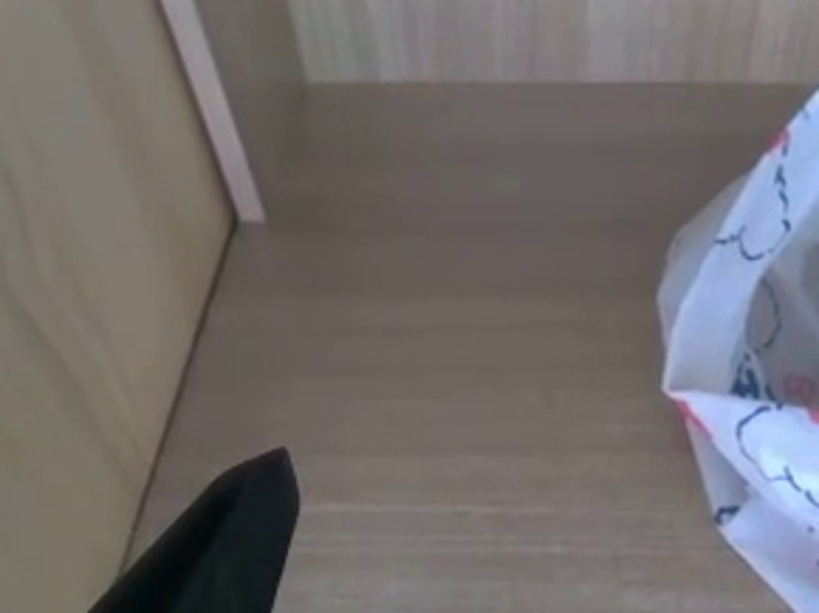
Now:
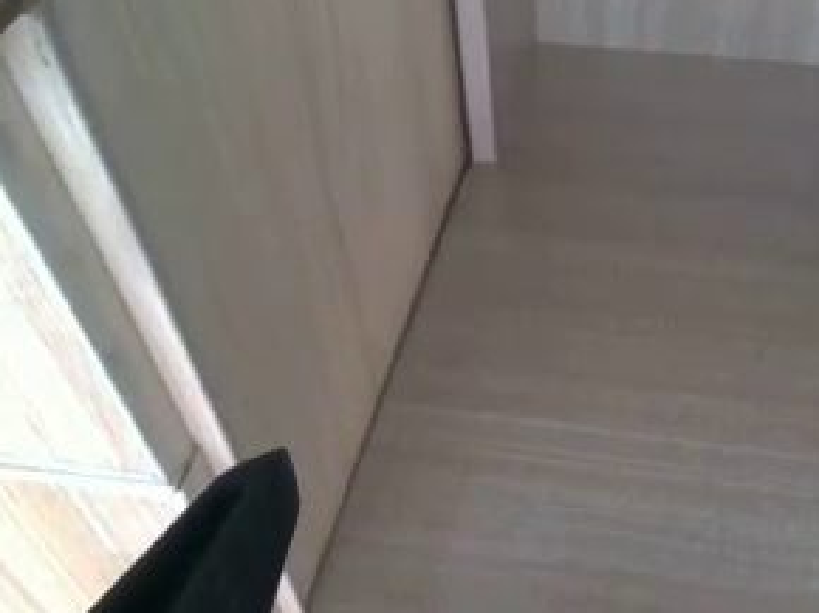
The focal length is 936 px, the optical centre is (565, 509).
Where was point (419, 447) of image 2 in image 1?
hidden
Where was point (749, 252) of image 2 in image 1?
[535, 292]
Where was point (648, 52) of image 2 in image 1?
[424, 84]
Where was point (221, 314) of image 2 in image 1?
out of view
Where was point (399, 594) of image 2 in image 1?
out of view
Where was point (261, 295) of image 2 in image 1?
out of view
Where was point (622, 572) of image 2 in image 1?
out of view
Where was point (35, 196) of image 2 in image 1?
out of view
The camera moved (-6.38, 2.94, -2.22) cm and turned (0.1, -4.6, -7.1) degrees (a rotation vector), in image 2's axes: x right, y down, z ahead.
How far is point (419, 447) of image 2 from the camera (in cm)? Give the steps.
In image 1: hidden, so can't triangulate
Estimated depth ≈ 43.5 cm
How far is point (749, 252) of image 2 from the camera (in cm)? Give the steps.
In image 1: (535, 292)
Lens distortion: small
Without the rotation = (535, 292) rotated by (-0.1, 4.6, 7.1) degrees = (637, 296)
Parallax in x = 637 - 749 = -112 px
Pixels from centre = 637 - 565 = 72 px
Depth = (focal length × move right - pixels from centre × move ahead) / parallax = (936 × (-6.38) - 72 × (-2.22)) / (-112) = (-5971.68 - (-159.84)) / (-112) = -5811.84 / (-112) = 51.9 cm
